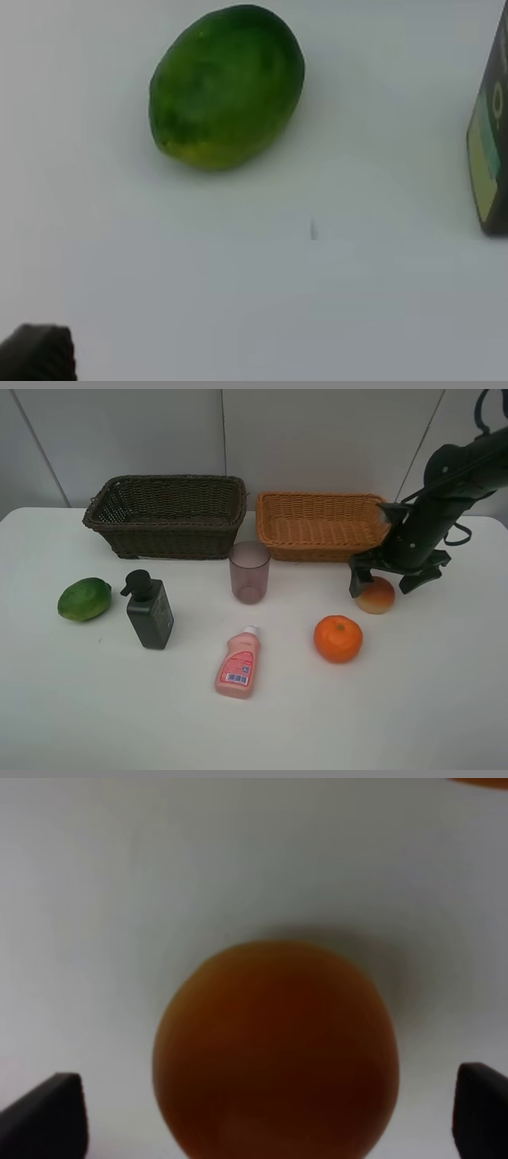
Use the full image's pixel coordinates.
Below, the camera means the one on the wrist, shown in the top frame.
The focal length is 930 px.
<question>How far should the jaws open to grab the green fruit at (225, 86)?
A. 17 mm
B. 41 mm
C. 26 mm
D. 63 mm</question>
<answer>D</answer>
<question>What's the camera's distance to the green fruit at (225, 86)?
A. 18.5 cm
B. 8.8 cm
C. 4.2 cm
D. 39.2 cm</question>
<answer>D</answer>
